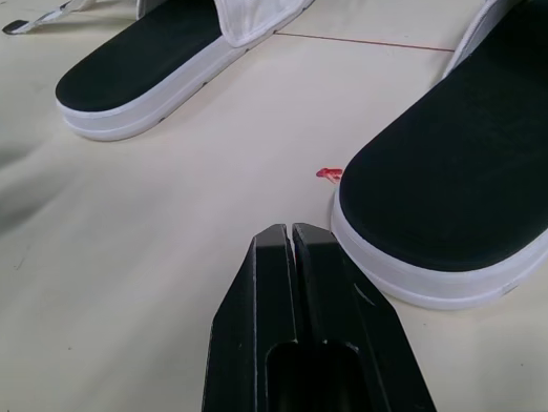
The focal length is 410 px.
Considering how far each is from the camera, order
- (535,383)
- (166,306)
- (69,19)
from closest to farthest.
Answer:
(535,383), (166,306), (69,19)

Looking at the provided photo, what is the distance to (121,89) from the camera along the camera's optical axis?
0.251 meters

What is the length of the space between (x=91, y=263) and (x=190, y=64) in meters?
0.141

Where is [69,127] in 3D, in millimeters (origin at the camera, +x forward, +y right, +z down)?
(264, -134, -51)

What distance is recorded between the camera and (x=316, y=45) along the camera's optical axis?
0.293 m

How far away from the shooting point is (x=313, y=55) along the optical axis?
0.285 metres

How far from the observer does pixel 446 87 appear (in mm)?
193

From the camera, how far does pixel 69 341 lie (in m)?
0.165

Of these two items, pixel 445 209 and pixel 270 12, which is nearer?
pixel 445 209

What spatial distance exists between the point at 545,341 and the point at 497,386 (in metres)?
0.025

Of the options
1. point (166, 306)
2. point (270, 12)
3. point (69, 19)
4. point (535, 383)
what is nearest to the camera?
point (535, 383)

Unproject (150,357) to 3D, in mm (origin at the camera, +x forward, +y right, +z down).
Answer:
(155, -48, 58)

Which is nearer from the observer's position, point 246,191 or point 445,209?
point 445,209

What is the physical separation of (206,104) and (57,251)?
127 millimetres

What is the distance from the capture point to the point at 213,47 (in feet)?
0.885

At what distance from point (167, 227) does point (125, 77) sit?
0.393ft

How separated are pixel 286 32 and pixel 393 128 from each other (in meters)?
0.167

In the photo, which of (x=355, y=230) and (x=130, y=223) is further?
(x=130, y=223)

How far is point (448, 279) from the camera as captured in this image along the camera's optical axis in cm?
13.7

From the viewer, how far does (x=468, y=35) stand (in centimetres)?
20.1

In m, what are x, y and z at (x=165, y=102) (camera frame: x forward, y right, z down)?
(0.259, -0.069, -0.066)

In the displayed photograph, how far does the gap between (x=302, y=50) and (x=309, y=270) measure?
0.249 m

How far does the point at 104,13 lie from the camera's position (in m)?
0.387
